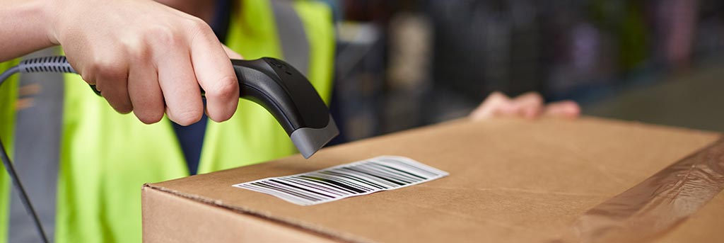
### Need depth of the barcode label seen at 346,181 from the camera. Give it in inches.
24.1 in.

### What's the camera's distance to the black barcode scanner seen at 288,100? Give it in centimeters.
The camera is 60.4 cm from the black barcode scanner seen at 288,100.

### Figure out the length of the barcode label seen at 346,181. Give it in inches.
My estimate is 5.0 in.

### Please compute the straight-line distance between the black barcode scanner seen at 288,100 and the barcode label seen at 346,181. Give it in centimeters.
I'd say 6.0 cm.

